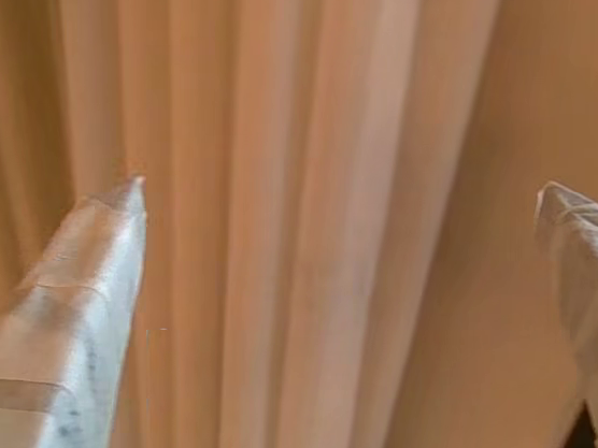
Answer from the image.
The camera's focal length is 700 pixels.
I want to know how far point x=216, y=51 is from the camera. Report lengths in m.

roughly 0.452 m

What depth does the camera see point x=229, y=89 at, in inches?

roughly 18.0 in

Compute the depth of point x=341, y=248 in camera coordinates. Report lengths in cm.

roughly 47.7 cm

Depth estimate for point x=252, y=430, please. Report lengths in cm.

roughly 57.7 cm

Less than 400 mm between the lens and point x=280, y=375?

no

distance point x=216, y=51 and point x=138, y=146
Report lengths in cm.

roughly 10.5 cm

